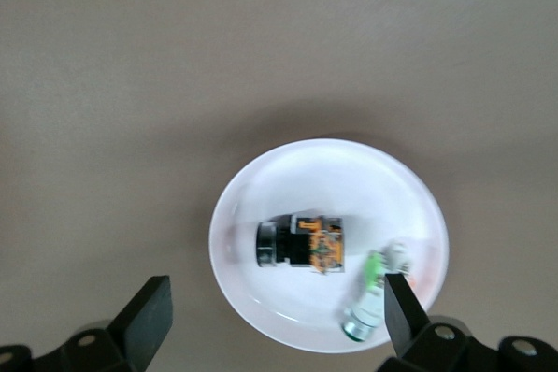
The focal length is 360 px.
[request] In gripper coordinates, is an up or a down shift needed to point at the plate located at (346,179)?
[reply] Up.
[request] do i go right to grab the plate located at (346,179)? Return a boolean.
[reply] True
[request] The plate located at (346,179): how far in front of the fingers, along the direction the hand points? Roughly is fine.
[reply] 5 inches.
